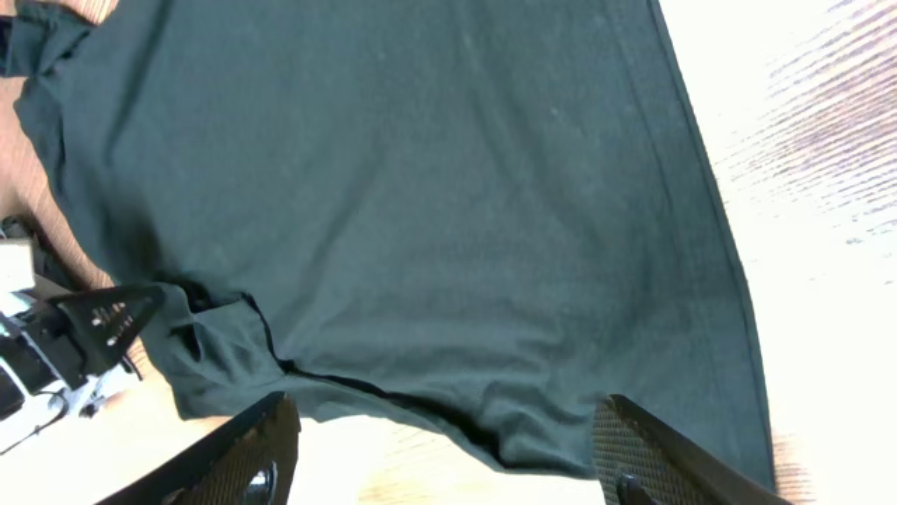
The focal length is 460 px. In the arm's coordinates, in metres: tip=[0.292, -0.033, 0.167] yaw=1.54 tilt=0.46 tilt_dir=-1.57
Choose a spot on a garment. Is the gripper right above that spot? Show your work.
Garment: at (397, 177)
Going straight down, the gripper lands at: (597, 188)
Error right in the picture ≈ -0.125 m
Error up in the picture ≈ -0.012 m (measured parallel to the ground, though from here the point appears above the landing spot)
Picture right, in the arm's axes = (cos(yaw), sin(yaw)) = (cos(1.54), sin(1.54)) = (0.031, 1.000)
Picture up, in the arm's axes = (-sin(yaw), cos(yaw)) = (-1.000, 0.031)
Move = error right × picture right + error up × picture up = -0.125 × (0.031, 1.000) + (-0.012) × (-1.000, 0.031) = (0.008, -0.125) m
New position = tip + move = (0.292, -0.033) + (0.008, -0.125) = (0.300, -0.158) m
Distance to move = √(0.008² + (-0.125)²) = 0.125 m
Lined up (within 0.02 m)? 0.125 ≥ 0.02, so no
